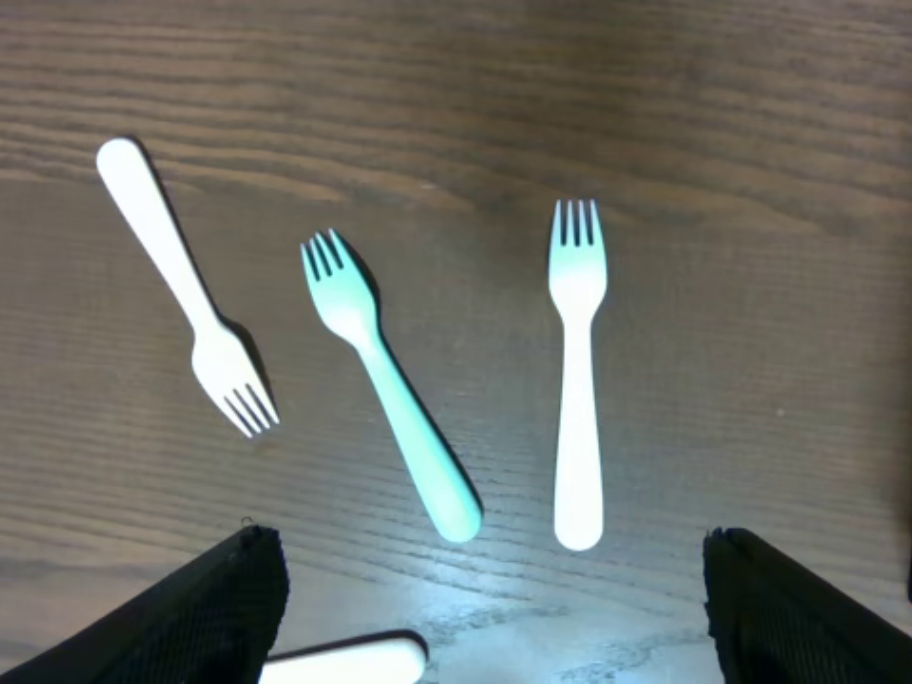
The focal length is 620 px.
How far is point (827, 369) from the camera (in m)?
0.281
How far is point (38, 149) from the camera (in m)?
0.305
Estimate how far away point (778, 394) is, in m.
0.282
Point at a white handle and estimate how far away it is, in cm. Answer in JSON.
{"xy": [126, 171], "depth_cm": 29.8}
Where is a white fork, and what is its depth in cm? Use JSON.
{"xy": [578, 246], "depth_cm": 27.8}
